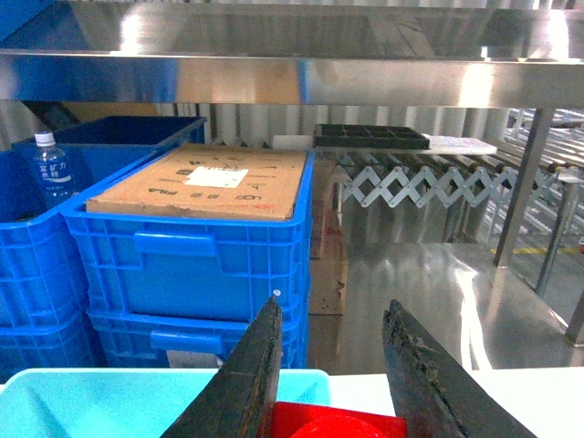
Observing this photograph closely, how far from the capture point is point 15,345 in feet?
1.653

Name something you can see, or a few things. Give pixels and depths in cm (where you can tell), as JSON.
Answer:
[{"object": "blue box", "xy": [136, 401], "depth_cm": 37.4}, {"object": "expandable roller conveyor", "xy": [429, 182], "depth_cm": 139.8}, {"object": "shelf", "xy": [292, 80]}, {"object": "red block", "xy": [332, 421], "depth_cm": 7.9}]

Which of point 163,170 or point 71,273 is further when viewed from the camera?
point 163,170

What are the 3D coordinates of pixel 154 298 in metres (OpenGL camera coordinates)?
(-0.201, -0.101, -0.517)

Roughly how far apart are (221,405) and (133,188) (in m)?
0.571

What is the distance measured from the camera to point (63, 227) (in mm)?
488

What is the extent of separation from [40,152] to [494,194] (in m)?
1.461

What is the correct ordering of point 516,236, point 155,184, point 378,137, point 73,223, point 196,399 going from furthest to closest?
point 378,137, point 516,236, point 155,184, point 73,223, point 196,399

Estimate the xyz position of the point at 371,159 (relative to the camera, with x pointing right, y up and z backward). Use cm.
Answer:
(29.4, 27.0, -144.3)

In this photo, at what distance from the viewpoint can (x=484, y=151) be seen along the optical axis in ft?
5.045

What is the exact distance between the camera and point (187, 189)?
1.951 ft

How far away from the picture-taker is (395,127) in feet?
5.682

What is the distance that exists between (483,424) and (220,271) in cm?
44.5

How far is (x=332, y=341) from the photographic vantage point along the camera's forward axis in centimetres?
94.0

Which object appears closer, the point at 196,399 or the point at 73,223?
the point at 196,399

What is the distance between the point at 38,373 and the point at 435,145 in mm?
1546

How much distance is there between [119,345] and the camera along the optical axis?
1.813ft

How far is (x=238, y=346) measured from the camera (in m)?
0.080
